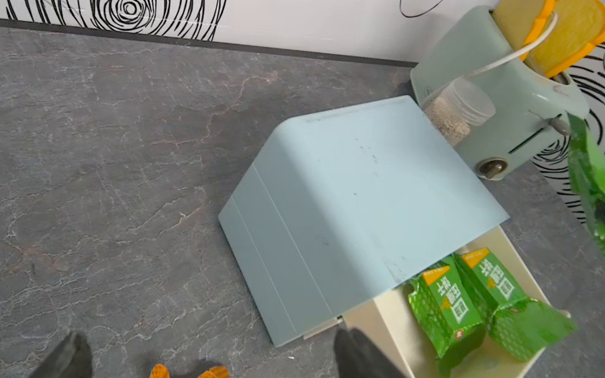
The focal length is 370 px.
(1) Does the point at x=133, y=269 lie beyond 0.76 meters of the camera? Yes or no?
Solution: No
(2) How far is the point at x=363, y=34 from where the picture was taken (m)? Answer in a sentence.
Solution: From the viewpoint of this photo, the point at x=363, y=34 is 0.75 meters away.
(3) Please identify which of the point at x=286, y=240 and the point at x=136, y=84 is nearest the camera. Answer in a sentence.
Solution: Of the point at x=286, y=240 and the point at x=136, y=84, the camera is closer to the point at x=286, y=240.
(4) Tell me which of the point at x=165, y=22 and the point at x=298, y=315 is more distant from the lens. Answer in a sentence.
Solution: Measured from the camera, the farther of the point at x=165, y=22 and the point at x=298, y=315 is the point at x=165, y=22.
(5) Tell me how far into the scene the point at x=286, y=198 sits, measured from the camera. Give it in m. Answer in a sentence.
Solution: The camera is separated from the point at x=286, y=198 by 0.30 meters.
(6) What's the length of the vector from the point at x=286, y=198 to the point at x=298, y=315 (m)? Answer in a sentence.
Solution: The point at x=286, y=198 and the point at x=298, y=315 are 0.09 meters apart.
